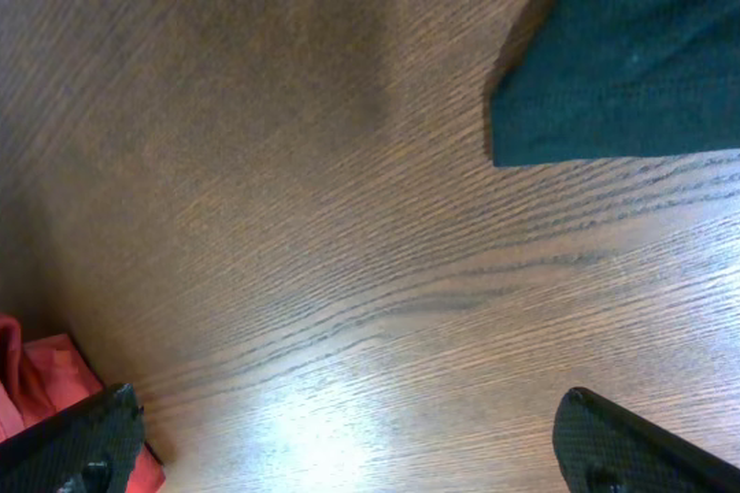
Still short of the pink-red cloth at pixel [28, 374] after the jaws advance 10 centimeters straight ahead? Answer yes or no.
yes
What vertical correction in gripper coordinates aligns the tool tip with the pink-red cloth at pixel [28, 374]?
down: 14.2 centimeters
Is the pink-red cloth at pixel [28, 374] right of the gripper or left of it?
left
